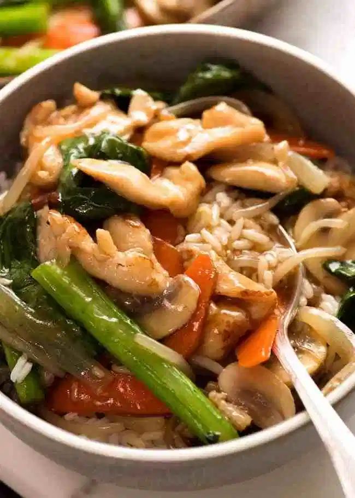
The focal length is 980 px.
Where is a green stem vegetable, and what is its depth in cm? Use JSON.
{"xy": [130, 349], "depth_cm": 38.4}
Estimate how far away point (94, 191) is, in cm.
41.9
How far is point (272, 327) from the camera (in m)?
0.40
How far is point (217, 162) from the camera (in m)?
0.46
